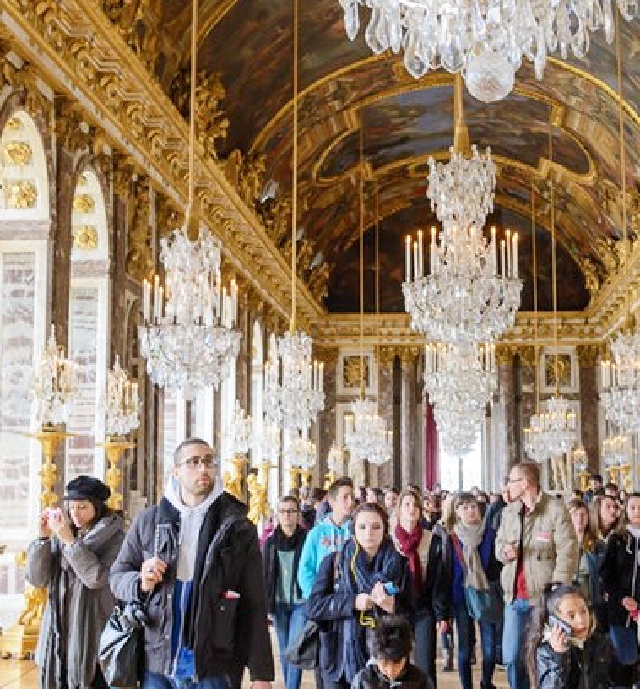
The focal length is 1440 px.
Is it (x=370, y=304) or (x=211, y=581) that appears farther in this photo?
(x=370, y=304)

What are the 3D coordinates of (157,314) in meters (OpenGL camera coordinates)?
(-1.41, 0.27, -12.82)

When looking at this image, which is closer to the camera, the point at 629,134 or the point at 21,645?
the point at 21,645

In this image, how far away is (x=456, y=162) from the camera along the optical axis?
1398 centimetres

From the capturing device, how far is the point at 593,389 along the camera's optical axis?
4161cm

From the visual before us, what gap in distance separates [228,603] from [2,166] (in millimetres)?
11111

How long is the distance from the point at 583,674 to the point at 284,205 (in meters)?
28.8

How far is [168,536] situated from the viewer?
5.62 metres

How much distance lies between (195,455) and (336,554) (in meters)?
1.52

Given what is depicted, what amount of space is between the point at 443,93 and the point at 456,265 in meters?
18.9

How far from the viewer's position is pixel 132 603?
558 centimetres

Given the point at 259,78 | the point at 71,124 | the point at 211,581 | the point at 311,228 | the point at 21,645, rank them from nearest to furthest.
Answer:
the point at 211,581 < the point at 21,645 < the point at 71,124 < the point at 259,78 < the point at 311,228

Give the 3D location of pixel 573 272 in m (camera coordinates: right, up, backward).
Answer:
(7.57, 2.13, -42.62)

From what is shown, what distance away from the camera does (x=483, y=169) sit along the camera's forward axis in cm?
1408

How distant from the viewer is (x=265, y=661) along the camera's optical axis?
5.62 meters

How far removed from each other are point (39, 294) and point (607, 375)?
22.6m

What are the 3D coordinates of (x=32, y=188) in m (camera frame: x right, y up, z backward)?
(-3.14, 1.73, -16.13)

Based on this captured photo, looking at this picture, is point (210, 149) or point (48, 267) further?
point (210, 149)

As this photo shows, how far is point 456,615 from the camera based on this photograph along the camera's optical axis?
10.8 meters

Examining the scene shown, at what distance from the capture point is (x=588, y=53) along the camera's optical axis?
87.2ft

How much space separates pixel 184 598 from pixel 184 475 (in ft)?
1.51

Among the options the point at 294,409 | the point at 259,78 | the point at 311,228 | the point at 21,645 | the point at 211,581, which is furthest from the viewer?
the point at 311,228

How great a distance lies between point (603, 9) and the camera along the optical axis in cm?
697
